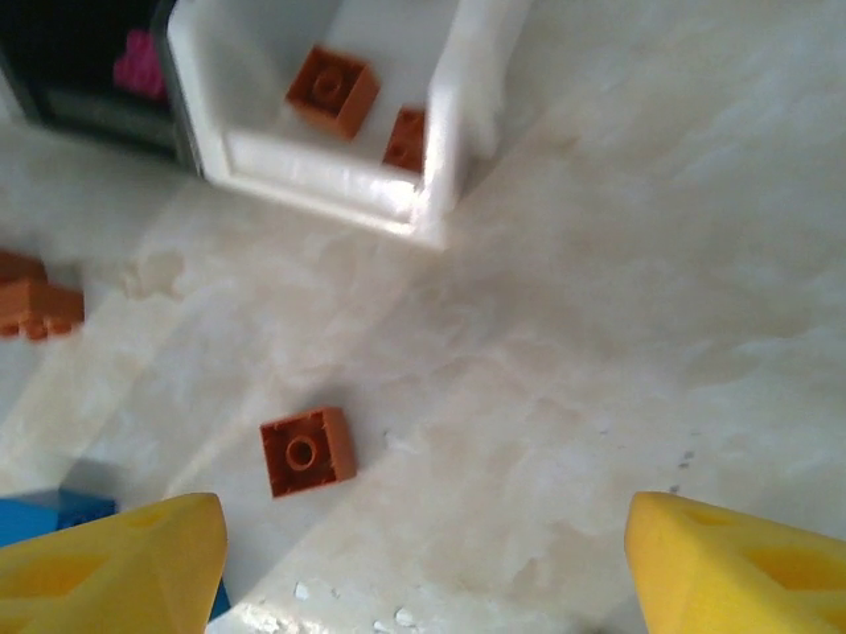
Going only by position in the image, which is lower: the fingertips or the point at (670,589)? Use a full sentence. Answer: The point at (670,589) is lower in the image.
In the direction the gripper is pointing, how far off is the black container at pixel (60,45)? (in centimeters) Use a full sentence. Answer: Depth-wise, along the approach, the black container at pixel (60,45) lies in front of the fingers by 23.5 cm.
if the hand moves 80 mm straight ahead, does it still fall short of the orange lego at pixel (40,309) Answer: yes
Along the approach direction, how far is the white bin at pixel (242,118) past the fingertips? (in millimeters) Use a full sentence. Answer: Along where the gripper points, the separation between its tips and the white bin at pixel (242,118) is 185 mm.
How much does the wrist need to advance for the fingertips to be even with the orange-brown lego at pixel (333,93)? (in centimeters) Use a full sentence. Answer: The approach depth from the fingertips to the orange-brown lego at pixel (333,93) is about 19.1 cm.
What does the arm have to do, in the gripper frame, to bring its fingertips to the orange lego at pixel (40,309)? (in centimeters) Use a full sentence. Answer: Move the gripper 19.3 cm left, 3.5 cm down and 16.9 cm forward.
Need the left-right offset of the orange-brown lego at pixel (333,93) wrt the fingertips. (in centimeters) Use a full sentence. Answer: To be in line with the orange-brown lego at pixel (333,93), the fingertips should slide 4.1 cm left.
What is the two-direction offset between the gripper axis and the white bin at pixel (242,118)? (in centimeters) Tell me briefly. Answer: Move the gripper 8.2 cm left and 5.4 cm up.
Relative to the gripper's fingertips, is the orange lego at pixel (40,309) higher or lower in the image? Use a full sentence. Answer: The orange lego at pixel (40,309) is higher in the image.
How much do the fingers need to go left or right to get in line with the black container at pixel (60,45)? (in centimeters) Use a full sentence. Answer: Measured left/right from the fingertips, the black container at pixel (60,45) sits 18.8 cm left.
